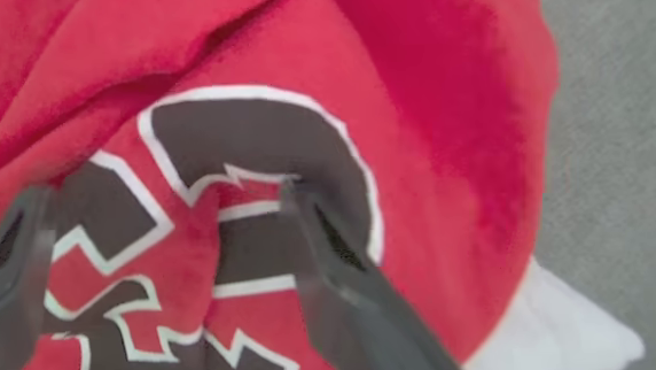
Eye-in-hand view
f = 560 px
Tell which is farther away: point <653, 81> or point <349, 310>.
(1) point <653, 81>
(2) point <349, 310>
(1)
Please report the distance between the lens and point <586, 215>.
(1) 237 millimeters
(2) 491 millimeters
(1)
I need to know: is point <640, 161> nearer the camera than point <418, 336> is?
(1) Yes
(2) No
(2)
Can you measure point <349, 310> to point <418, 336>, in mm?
9 millimeters
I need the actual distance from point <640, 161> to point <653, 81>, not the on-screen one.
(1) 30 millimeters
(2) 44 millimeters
(1)
